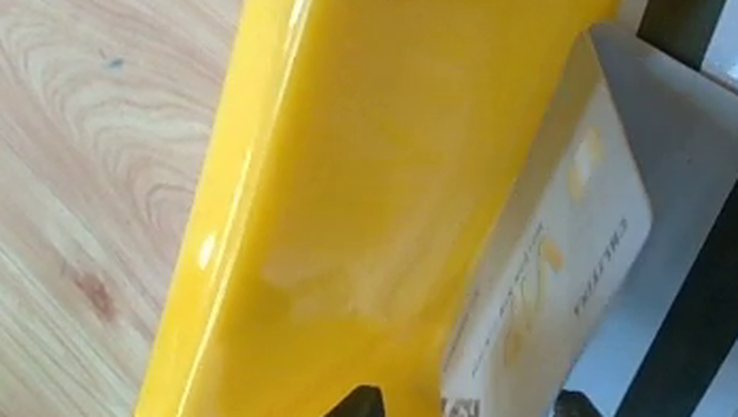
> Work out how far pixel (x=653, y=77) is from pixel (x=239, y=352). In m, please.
Approximately 0.077 metres.
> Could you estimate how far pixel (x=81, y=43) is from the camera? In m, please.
Approximately 0.251 metres.
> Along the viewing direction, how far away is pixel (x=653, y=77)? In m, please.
Approximately 0.144 metres.
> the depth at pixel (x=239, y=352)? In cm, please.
Approximately 12.9 centimetres.
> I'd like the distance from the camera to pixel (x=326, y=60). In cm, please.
Approximately 10.1 centimetres.
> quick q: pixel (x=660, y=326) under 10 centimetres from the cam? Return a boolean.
False
